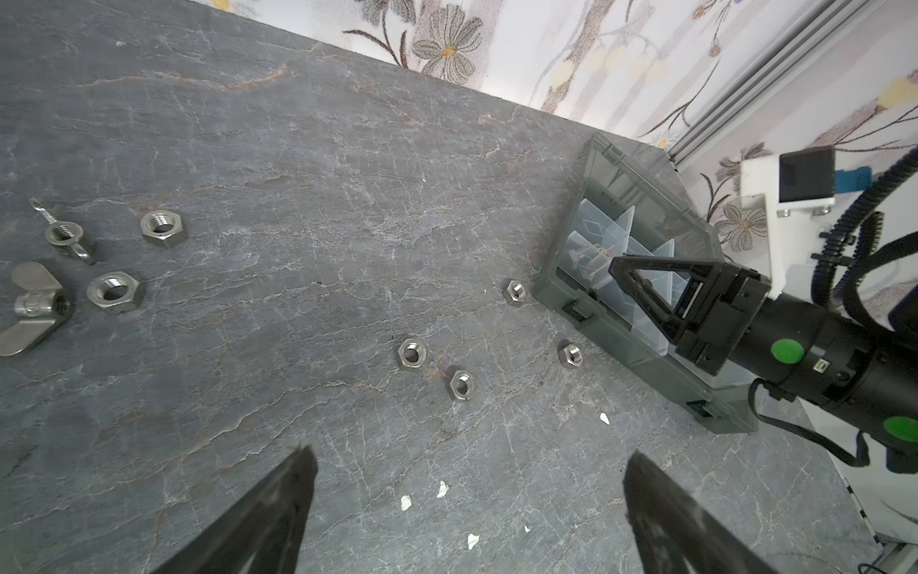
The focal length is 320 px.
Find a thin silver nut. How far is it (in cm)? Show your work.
Location: (160, 224)
Endpoints: (163, 210), (163, 246)
Size in the image = 246 - 210 = 36 px
Real size ≈ 2.7 cm
Distance = focal length × real size / size in the image = 320 × 2.7 / 36 = 24.0 cm
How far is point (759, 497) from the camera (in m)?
0.39
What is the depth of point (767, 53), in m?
0.60
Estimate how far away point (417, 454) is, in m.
0.26
